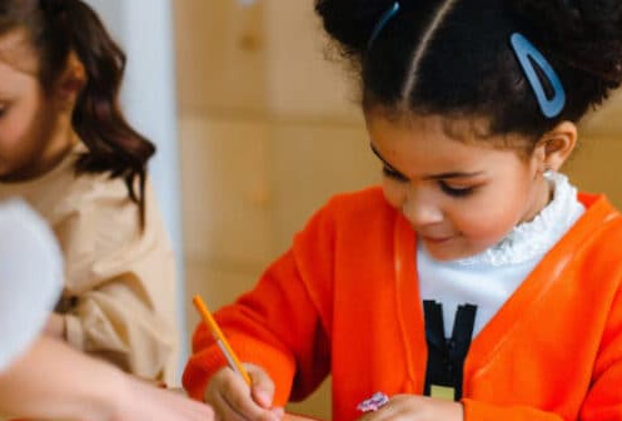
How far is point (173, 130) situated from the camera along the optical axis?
3.34 metres

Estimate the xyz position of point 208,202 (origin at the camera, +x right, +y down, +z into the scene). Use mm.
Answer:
(-269, -22, 3277)

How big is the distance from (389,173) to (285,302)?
26 centimetres

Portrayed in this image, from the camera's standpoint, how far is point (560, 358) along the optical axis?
49.5 inches

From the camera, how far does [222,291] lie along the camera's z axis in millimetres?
3295

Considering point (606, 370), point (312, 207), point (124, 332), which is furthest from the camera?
point (312, 207)

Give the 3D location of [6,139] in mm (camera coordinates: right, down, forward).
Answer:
(-430, -101, 1775)

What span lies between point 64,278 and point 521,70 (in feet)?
2.41

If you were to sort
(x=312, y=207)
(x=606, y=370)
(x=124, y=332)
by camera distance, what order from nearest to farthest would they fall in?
(x=606, y=370) < (x=124, y=332) < (x=312, y=207)

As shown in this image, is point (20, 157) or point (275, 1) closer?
point (20, 157)

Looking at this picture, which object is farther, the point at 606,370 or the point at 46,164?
the point at 46,164

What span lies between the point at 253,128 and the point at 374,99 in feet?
6.13

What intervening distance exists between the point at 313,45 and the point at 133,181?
1.27 meters

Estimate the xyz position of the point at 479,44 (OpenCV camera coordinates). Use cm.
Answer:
(17, -17, 125)

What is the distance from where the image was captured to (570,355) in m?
1.25

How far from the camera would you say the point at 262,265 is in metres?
3.18

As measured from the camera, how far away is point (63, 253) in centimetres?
173

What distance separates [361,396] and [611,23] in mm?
496

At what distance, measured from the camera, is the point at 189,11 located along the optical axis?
3267 mm

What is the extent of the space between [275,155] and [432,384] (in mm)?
1817

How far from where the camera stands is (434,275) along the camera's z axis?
136 cm

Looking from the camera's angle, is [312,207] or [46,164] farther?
[312,207]

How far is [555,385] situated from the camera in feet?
4.14
